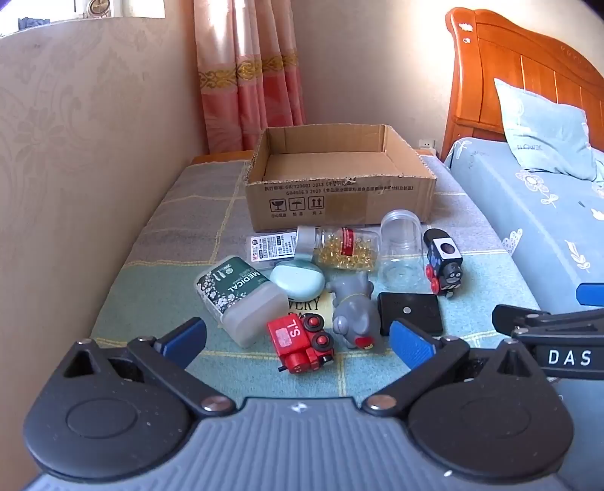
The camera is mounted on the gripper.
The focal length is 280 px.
Which is farther away in this picture, the red train at (302, 346) or the box? Tell me briefly. The box, it's more distant.
the red train at (302, 346), width
Tell me briefly. roughly 4.9 centimeters
